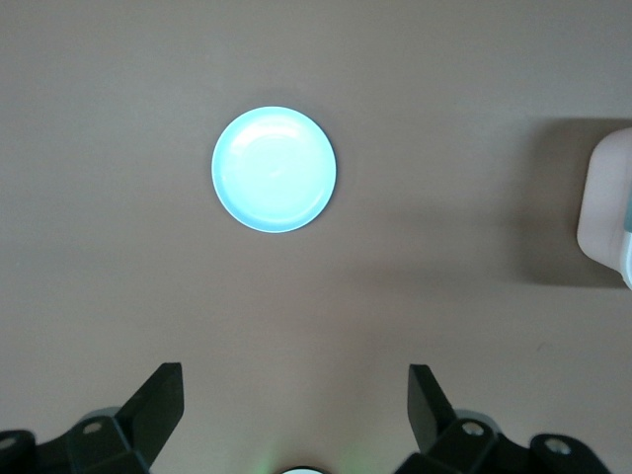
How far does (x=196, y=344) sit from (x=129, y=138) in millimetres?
350

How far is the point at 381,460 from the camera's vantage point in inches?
27.14

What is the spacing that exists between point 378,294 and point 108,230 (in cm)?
45.1

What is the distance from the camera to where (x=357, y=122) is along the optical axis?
1.870ft

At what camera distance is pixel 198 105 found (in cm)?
57.2

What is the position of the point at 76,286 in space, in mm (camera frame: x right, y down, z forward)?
(-408, 77, 639)

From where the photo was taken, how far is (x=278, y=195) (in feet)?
1.937

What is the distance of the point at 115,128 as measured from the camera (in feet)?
1.913

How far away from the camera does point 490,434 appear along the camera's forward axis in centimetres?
10.2

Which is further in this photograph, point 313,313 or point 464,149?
point 313,313

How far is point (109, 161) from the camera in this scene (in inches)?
23.37

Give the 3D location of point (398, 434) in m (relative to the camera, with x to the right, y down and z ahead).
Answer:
(0.141, 0.345, 0.677)

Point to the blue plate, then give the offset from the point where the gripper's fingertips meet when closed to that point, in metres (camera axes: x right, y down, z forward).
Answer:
[275,170], offset (-0.057, -0.170, 0.419)

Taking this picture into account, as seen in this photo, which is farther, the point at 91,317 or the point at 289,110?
the point at 91,317

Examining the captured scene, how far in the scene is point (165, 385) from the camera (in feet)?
0.442

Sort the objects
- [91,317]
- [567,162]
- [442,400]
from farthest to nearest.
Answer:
1. [91,317]
2. [567,162]
3. [442,400]

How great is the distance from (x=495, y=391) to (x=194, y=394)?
0.525 m

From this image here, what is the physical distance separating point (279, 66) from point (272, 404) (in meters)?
0.556
